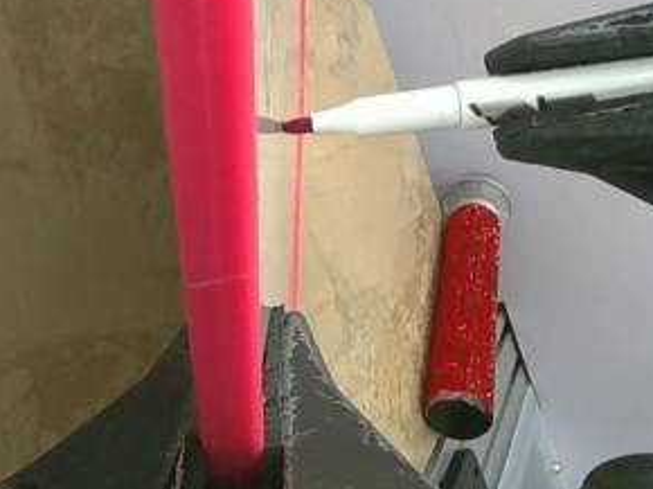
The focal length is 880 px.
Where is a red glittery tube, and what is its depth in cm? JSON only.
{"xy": [458, 397], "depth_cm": 50.2}
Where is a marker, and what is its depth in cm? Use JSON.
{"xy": [462, 104], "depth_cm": 17.3}
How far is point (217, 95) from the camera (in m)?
0.070
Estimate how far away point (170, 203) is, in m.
0.346
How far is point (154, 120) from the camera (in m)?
0.342
